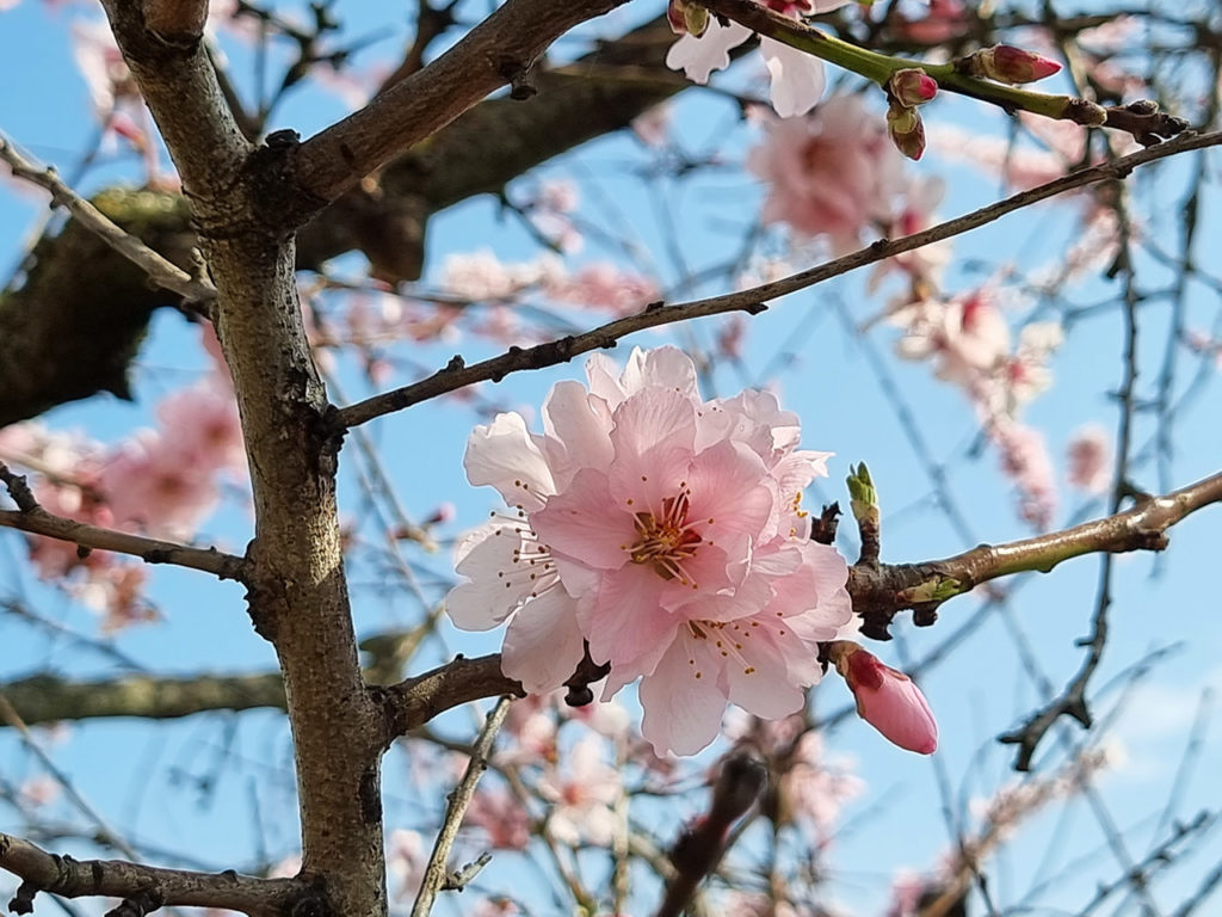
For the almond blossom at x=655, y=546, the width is 4.8 centimeters.
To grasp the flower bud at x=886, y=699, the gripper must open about 0.7 centimeters.
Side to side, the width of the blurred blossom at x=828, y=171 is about 3.8 centimeters.
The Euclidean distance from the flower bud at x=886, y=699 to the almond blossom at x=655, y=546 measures 3.6 centimeters.
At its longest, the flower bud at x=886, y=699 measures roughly 1.8 centimeters.
